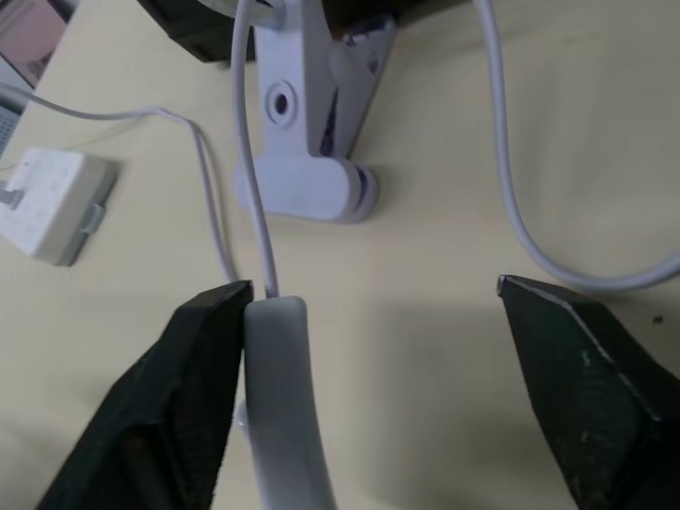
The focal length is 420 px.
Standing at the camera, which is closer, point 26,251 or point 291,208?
point 291,208

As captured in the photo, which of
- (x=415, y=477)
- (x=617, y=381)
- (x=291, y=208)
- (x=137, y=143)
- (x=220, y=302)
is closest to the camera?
(x=617, y=381)

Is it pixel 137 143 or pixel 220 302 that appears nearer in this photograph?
pixel 220 302

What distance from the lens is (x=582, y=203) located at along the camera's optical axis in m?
0.13

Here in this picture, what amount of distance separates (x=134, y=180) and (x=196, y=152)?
0.233ft

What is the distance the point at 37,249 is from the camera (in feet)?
0.98

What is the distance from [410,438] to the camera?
129 mm

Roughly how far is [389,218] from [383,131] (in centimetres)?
4.7

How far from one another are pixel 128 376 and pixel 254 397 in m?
0.03

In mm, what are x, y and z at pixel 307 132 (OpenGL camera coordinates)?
(-11, 51, -175)

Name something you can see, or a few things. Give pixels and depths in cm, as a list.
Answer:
- white switch (282, 404): 8.6 cm

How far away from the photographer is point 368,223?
6.96 inches

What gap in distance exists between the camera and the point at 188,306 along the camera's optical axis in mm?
80

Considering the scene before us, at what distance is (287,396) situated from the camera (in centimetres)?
8.6

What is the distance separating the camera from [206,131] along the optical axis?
0.28 meters

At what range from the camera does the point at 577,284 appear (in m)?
0.12

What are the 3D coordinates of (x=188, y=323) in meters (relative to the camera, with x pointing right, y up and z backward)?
(-0.026, -0.012, -0.073)

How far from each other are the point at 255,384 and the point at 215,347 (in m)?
0.02
